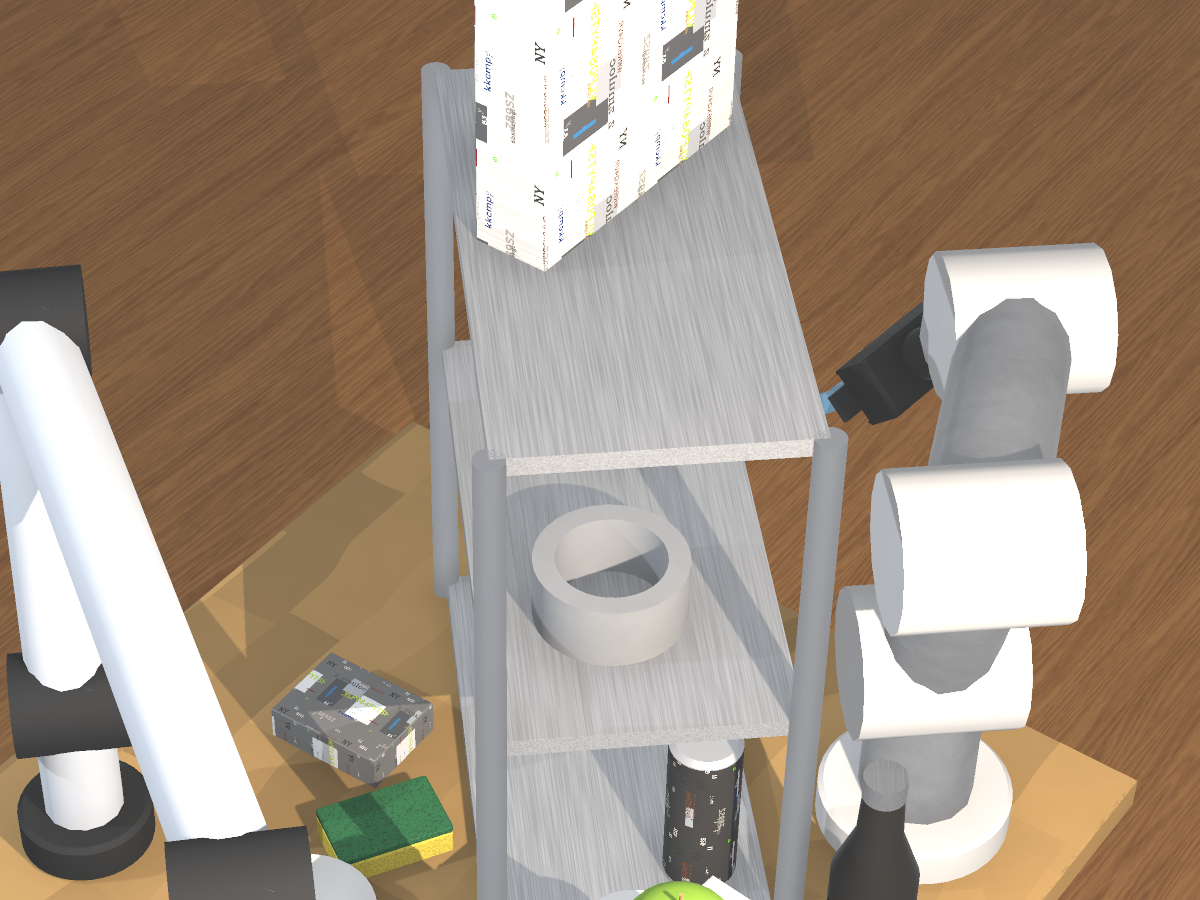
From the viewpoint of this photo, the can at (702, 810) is 2.07 metres away.
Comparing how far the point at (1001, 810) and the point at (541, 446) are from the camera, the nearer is the point at (541, 446).
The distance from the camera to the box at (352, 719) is 2.23 metres.
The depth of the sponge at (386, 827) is 2.15 metres.
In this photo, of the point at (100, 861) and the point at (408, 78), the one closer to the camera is the point at (100, 861).
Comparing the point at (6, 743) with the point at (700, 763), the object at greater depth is the point at (6, 743).
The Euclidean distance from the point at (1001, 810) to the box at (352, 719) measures 0.49 metres.
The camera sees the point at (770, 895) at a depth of 2.15 metres.
